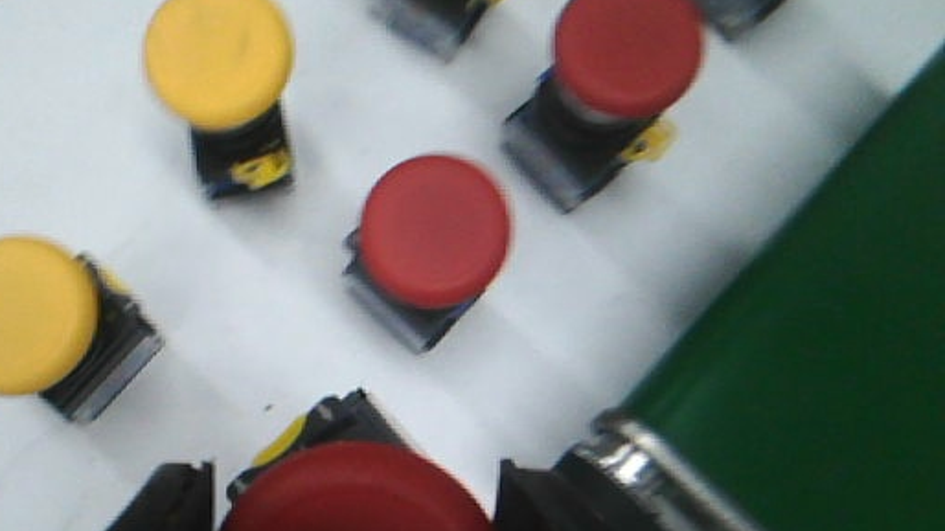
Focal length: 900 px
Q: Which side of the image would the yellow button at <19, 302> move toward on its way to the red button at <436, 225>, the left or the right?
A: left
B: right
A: B
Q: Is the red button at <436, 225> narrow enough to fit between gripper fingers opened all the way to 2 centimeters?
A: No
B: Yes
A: A
